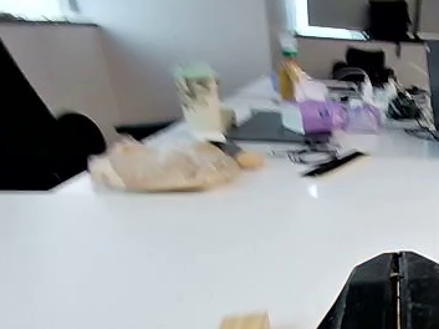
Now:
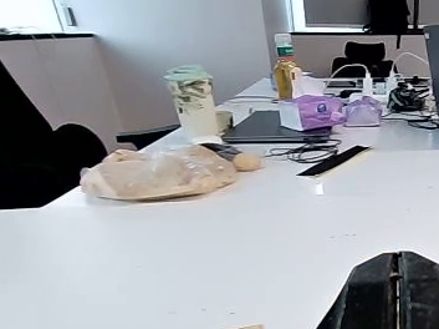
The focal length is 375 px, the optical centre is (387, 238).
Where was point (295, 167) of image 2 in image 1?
[296, 168]
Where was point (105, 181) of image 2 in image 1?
[114, 171]
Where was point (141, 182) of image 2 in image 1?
[147, 174]
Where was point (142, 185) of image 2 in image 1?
[148, 177]
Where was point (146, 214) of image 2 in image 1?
[151, 206]
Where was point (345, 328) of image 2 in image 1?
on the gripper
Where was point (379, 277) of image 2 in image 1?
on the gripper
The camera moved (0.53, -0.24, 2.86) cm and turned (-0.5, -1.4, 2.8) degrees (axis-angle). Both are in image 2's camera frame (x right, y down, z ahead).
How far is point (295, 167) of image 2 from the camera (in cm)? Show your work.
In image 1: (296, 168)
Lens distortion: small
Corrected for the turn = (296, 168) rotated by (0.5, 1.4, -2.8) degrees = (302, 169)
Parallax in x = 302 - 295 = 7 px, too small to triangulate
Depth by eye ≈ 66.4 cm
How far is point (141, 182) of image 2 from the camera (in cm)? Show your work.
In image 1: (147, 174)
Lens distortion: small
Corrected for the turn = (147, 174) rotated by (0.5, 1.4, -2.8) degrees = (157, 183)
Parallax in x = 157 - 141 = 16 px
Pixels from centre = 157 - 387 = -230 px
Depth = (focal length · move right - pixels from centre · move ahead) / parallax = (375 · 0.53 - (-230) · 2.86) / 16 = (198.75 - (-657.8)) / 16 = 856.55 / 16 = 53.5 cm
